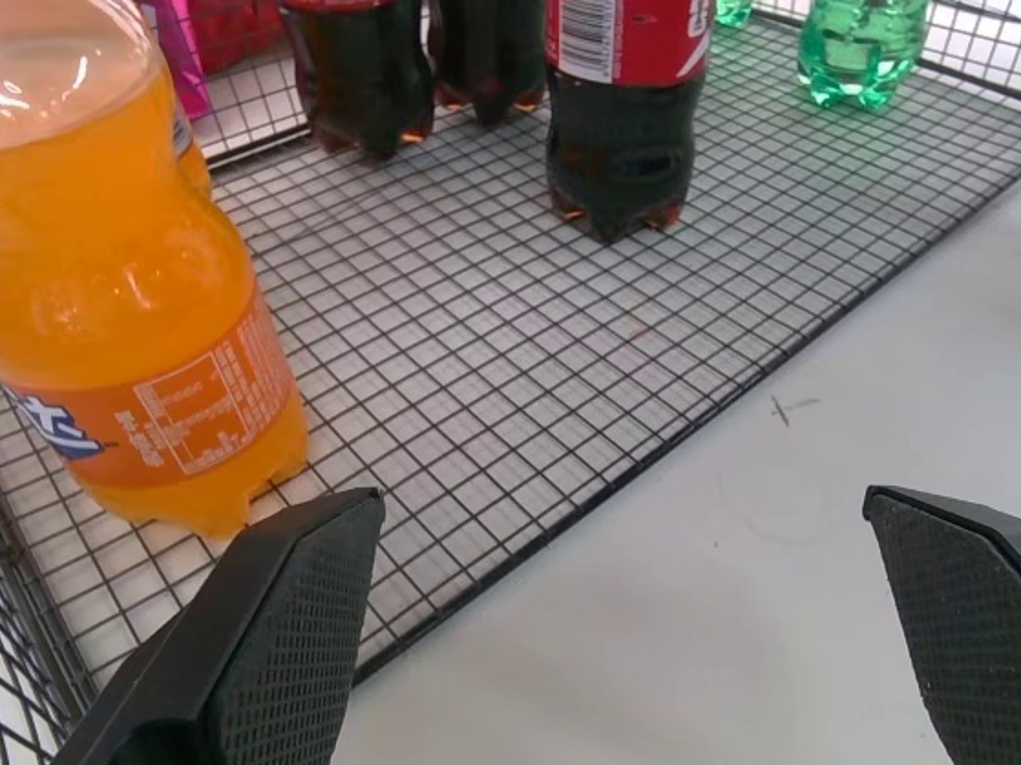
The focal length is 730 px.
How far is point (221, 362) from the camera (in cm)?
17.2
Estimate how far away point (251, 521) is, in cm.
21.0
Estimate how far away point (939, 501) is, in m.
0.089
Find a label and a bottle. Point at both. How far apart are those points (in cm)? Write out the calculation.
Label: at (159, 429), depth ≈ 17.1 cm
Bottle: at (625, 59), depth ≈ 24.1 cm
Difference across the image ≈ 17.3 cm
Depth difference = 24.1 − 17.1 = 7.0 cm
Total distance = √(difference across the image² + depth difference²) = √(17.3² + 7.0²) = 18.7 cm
